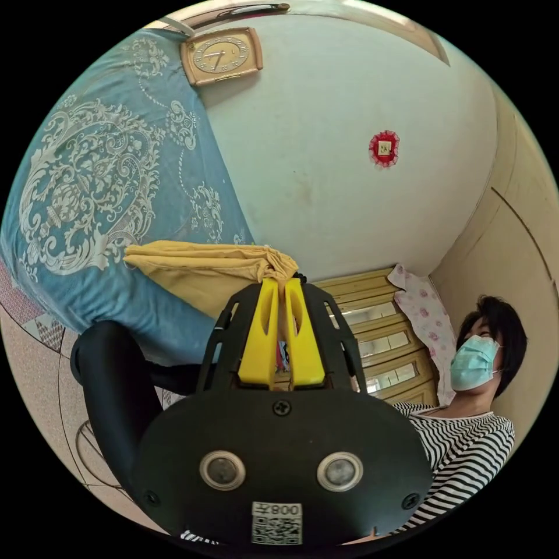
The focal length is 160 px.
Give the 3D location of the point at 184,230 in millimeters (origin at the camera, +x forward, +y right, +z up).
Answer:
(553, -378, 212)

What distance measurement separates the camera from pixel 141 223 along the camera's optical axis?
33.6cm

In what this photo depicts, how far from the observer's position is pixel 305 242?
1.792 m

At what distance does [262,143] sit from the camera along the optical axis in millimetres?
906

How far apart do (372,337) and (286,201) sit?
1.909 m

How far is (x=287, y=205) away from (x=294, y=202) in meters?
0.068

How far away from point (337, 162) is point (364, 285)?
1716mm

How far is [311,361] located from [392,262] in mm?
2776

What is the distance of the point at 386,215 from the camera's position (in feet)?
4.881

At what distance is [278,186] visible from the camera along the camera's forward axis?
4.003 feet

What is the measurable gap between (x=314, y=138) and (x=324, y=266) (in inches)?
61.80

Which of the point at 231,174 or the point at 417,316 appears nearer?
the point at 231,174

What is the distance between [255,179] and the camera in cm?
114.2

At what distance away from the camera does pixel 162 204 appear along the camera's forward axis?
1.392 feet

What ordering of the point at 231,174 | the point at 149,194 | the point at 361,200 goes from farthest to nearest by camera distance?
1. the point at 361,200
2. the point at 231,174
3. the point at 149,194

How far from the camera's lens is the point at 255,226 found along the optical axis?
1547 mm

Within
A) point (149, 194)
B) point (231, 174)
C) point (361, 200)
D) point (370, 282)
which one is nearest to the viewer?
point (149, 194)

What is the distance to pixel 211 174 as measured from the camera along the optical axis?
2.557ft

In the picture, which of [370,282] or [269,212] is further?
[370,282]

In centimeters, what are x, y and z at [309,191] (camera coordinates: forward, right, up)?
(128.3, 24.0, 80.7)

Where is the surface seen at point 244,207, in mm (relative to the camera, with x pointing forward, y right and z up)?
(1349, -336, 689)

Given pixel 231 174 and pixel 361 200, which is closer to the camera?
pixel 231 174

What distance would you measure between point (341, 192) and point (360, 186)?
189 mm
